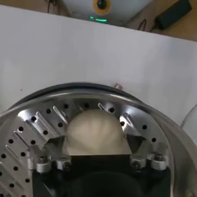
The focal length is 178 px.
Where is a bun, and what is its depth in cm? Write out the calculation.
Position in the image: (94, 133)
Edge pixels: (66, 132), (122, 131)
Apparent size = sqrt((122 - 66)^2 + (132 - 131)^2) = 56 px
Actual size ≈ 7.6 cm
Depth = focal length * actual size / apparent size = 178 * 7.6 / 56 = 24.2 cm
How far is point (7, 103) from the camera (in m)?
0.380
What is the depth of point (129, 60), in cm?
37.9
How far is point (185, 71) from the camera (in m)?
0.391
